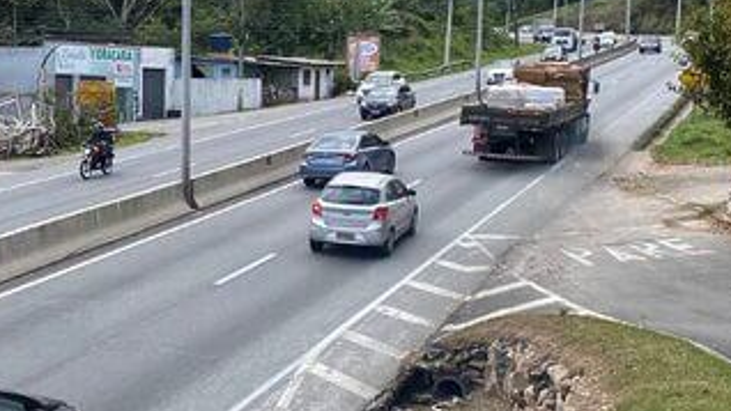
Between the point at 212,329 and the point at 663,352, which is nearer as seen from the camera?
the point at 663,352

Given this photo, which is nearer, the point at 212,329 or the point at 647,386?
the point at 647,386

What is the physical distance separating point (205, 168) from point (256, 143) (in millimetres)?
8200

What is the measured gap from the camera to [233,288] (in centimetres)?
2226

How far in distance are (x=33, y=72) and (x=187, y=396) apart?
4631 centimetres

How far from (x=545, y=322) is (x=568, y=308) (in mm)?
1467

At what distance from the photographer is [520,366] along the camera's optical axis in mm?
17205

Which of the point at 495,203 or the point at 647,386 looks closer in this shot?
the point at 647,386

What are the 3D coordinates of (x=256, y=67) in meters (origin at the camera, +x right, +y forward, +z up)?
(-6.64, 76.32, 8.35)

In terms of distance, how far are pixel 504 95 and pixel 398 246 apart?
49.4 feet

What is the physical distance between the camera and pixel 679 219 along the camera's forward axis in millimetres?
30176

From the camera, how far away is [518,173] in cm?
3830

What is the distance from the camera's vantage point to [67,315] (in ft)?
65.2

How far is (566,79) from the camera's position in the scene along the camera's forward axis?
4434 centimetres

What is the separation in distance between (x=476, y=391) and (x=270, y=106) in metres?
56.6

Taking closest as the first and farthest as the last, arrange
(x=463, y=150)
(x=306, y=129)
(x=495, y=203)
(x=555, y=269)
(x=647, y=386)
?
(x=647, y=386)
(x=555, y=269)
(x=495, y=203)
(x=463, y=150)
(x=306, y=129)

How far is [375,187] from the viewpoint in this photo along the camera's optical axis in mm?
25628

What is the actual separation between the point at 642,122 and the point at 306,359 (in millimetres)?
37013

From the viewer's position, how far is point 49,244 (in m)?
24.2

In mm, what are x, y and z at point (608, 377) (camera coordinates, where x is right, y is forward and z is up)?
(2839, 15300, -2038)

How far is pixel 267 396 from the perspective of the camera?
52.5 ft

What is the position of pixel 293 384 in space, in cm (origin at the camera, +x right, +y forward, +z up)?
(-96, 1658, -235)

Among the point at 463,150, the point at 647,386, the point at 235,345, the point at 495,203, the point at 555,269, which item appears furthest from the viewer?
the point at 463,150
